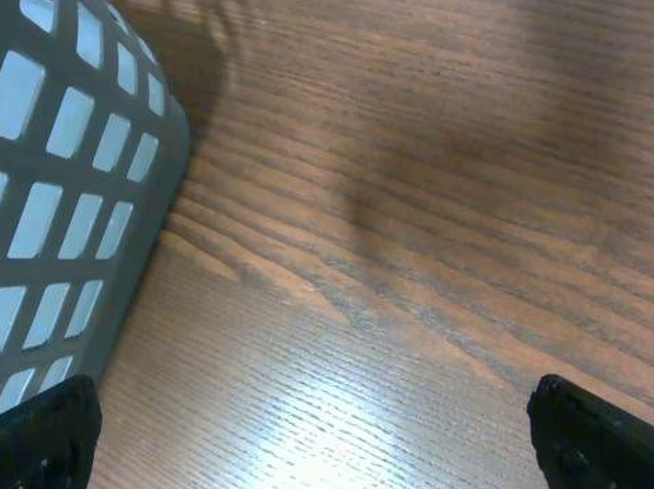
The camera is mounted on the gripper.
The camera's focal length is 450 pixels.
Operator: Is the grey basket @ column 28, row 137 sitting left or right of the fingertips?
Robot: Left.
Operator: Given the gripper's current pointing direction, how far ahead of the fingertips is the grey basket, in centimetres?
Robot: 5.3 cm.
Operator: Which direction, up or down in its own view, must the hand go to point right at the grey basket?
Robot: Up.
